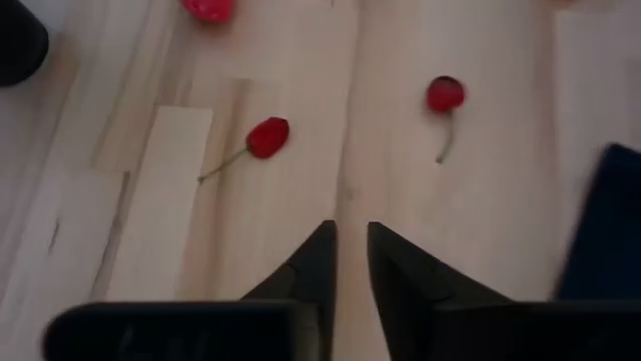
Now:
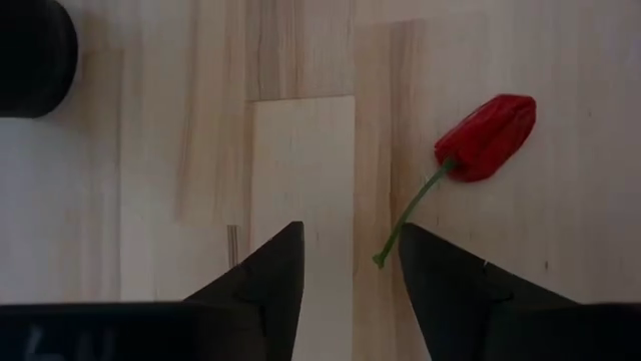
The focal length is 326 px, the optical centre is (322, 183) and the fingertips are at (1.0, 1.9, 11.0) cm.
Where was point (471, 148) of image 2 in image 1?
[259, 139]
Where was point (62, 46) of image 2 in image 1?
[37, 46]
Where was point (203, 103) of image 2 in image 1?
[127, 101]
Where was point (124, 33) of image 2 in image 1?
[84, 52]
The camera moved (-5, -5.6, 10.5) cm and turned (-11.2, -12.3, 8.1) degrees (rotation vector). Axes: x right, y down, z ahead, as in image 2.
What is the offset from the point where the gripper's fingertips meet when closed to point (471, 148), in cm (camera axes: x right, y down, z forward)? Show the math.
Same point in image 1: (259, 139)
Lens distortion: small
Corrected for the turn = (259, 139) rotated by (11.2, 12.3, -8.1) degrees = (318, 78)
Parallax in x = 318 − 471 = -153 px
Pixels from centre = 318 − 322 = -4 px
Depth = (focal length × move right − pixels from centre × move ahead) ÷ parallax = (326 × (-5) − (-4) × 10.5) ÷ (-153) = (-1630 − (-42)) ÷ (-153) = -1588 ÷ (-153) = 10.4 cm
Right of the camera = (x − centre x) × depth ÷ focal length = (471 − 322) × 10.4 ÷ 326 = 4.8 cm
Down from the camera = (y − centre y) × depth ÷ focal length = (148 − 183) × 10.4 ÷ 326 = -1.1 cm
Offset = (right, down, depth) − fingertips = (4.8, -1.1, 10.4) − (1.0, 1.9, 11.0) = (3.8, -3.0, -0.6) cm
Between the fingers? no
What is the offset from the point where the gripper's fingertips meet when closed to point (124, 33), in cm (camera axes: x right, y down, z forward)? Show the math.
Same point in image 1: (84, 52)
Lens distortion: small, but the shift is too small to rely on once the turn is undone
Depth ≈ 15.4 cm
Right of the camera ≈ -9.5 cm
Down from the camera ≈ -7.2 cm
Offset = (right, down, depth) − fingertips = (-9.5, -7.2, 15.4) − (1.0, 1.9, 11.0) = (-10.5, -9.1, 4.4) cm
Between the fingers? no
